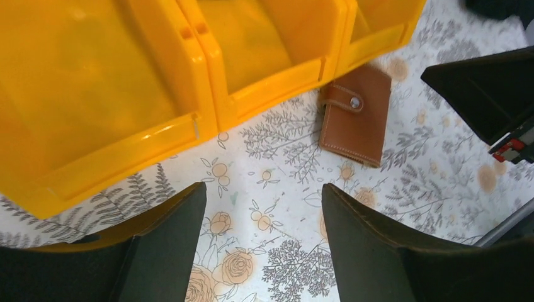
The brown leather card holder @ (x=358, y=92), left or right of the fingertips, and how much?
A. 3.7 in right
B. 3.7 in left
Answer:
A.
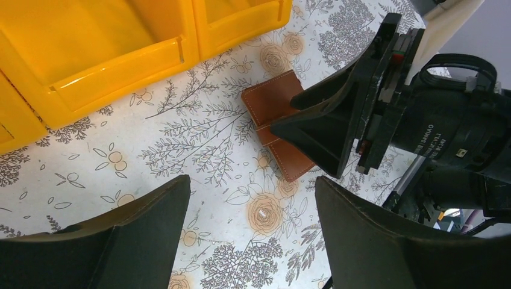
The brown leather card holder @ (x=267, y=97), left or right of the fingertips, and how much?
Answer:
0.5 in right
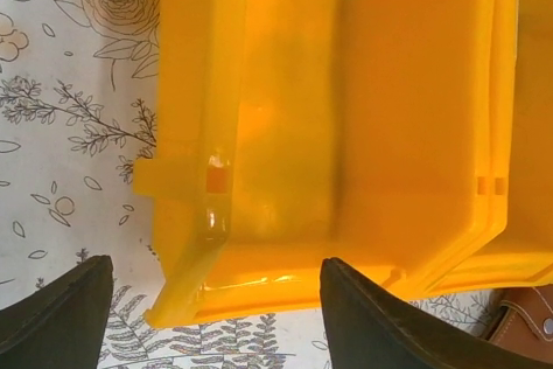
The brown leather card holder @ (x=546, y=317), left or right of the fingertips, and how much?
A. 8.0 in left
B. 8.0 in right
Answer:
B.
